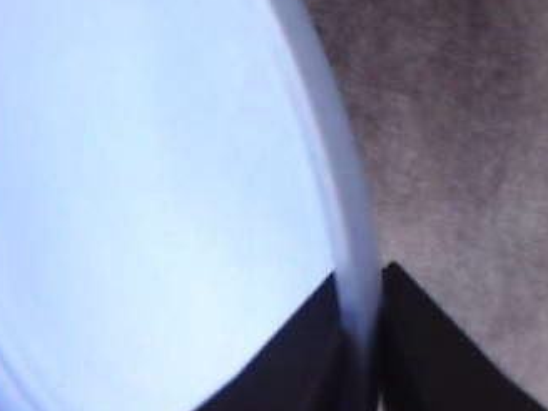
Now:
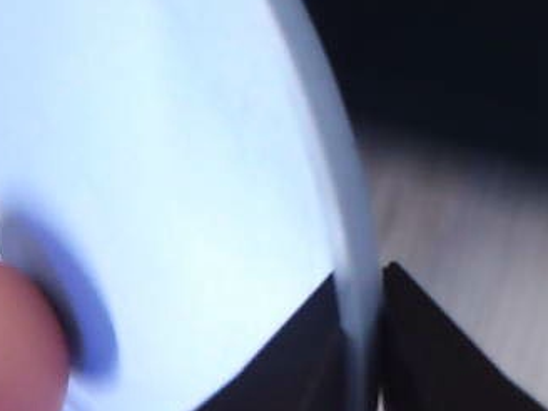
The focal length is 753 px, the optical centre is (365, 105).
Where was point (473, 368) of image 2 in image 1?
on the gripper
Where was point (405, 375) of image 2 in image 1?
on the gripper
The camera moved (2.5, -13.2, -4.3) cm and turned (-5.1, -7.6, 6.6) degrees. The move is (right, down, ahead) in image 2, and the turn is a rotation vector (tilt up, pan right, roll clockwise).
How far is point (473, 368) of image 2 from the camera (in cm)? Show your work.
Same point in image 1: it moves with the camera, so can't triangulate
Estimated depth ≈ 8.8 cm
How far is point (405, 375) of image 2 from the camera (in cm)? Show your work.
Same point in image 1: it moves with the camera, so can't triangulate
Estimated depth ≈ 8.8 cm
